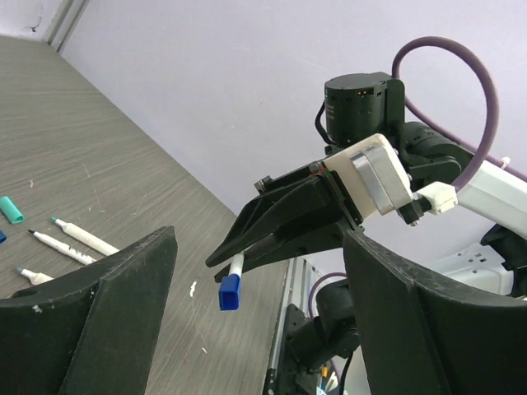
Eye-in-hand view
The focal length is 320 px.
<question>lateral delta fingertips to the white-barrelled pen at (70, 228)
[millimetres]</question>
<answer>Left: 229 mm.</answer>
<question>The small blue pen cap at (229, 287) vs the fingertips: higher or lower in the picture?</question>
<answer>Lower.</answer>
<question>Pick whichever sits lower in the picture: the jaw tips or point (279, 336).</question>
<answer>Point (279, 336).</answer>
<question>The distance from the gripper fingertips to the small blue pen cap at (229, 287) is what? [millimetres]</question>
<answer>Roughly 68 mm.</answer>
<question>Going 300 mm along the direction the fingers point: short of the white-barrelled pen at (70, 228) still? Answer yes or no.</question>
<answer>No.</answer>
